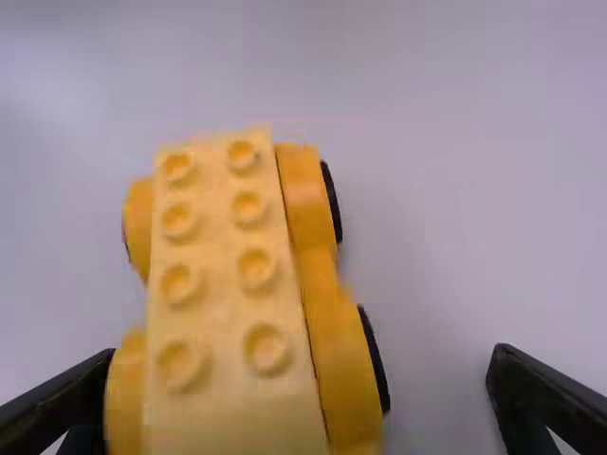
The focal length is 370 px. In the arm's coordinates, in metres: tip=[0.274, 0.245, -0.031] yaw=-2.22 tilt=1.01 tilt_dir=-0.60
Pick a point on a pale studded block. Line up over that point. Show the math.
Pale studded block: pixel (216, 322)
Going straight down, the gripper lands at: (307, 368)
Error right in the image ≈ -0.016 m
Error up in the image ≈ 0.003 m
Image right, in the arm's axes = (cos(yaw), sin(yaw)) = (cos(-2.22), sin(-2.22)) = (-0.605, -0.797)
Image up, in the arm's axes = (-sin(yaw), cos(yaw)) = (0.797, -0.605)
Move = error right × image right + error up × image up = -0.016 × (-0.605, -0.797) + 0.003 × (0.797, -0.605) = (0.012, 0.011) m
Goal = tip + move = (0.274, 0.245) + (0.012, 0.011) = (0.286, 0.256) m
Length of the move = √(0.012² + 0.011²) = 0.016 m
Lined up before moving (within 0.02 m)? 0.016 < 0.02, so yes
